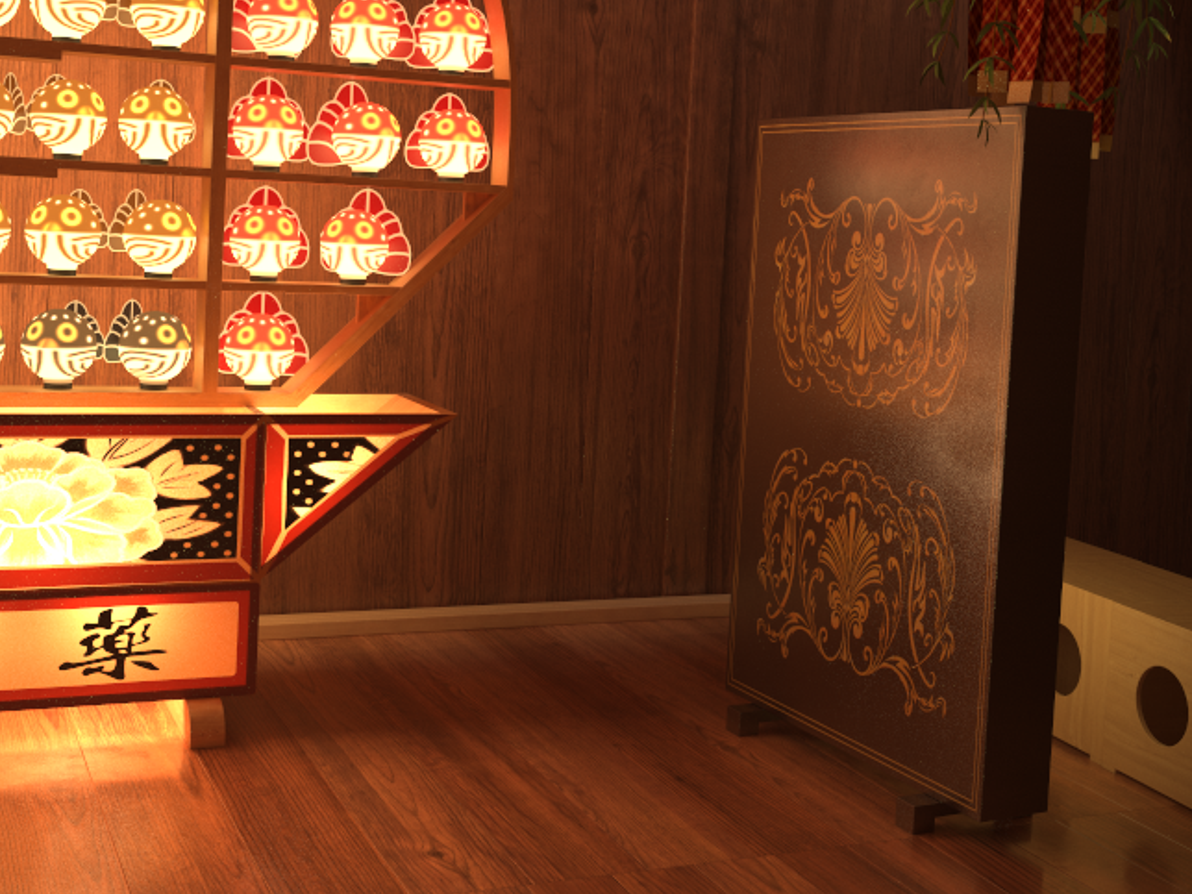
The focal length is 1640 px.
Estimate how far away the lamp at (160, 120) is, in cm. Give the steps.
Edges: (132, 93), (178, 151)
True size ≈ 14.3 cm
Size in pixels = √((178 − 132)² + (151 − 93)²) = 74 px
Distance = focal length × true size / size in pixels = 1640 × 14.3 / 74 = 316.9 cm
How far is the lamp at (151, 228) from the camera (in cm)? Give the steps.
Edges: (120, 204), (190, 254)
True size ≈ 16.8 cm
Size in pixels = √((190 − 120)² + (254 − 204)²) = 86 px
Distance = focal length × true size / size in pixels = 1640 × 16.8 / 86 = 320.4 cm
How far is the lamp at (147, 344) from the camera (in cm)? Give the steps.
Edges: (114, 318), (181, 370)
True size ≈ 16.7 cm
Size in pixels = √((181 − 114)² + (370 − 318)²) = 85 px
Distance = focal length × true size / size in pixels = 1640 × 16.7 / 85 = 322.2 cm
